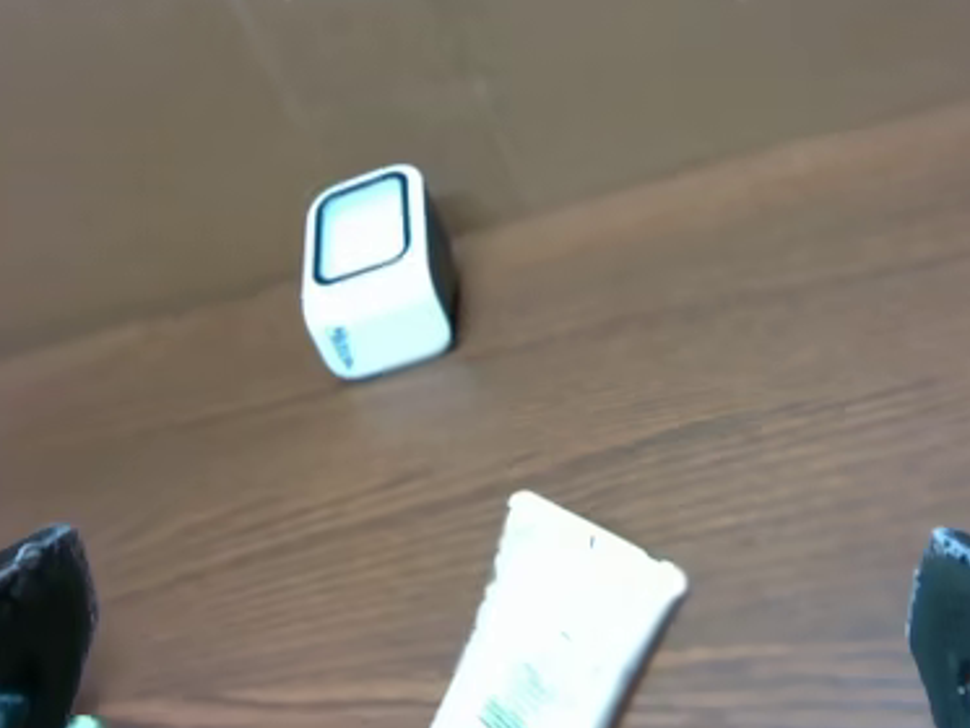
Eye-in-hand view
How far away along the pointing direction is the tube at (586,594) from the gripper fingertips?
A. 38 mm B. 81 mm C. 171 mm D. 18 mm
C. 171 mm
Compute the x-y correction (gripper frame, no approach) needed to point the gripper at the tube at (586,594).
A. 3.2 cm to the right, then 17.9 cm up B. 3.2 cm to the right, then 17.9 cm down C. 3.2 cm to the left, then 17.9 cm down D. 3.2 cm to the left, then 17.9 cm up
B. 3.2 cm to the right, then 17.9 cm down
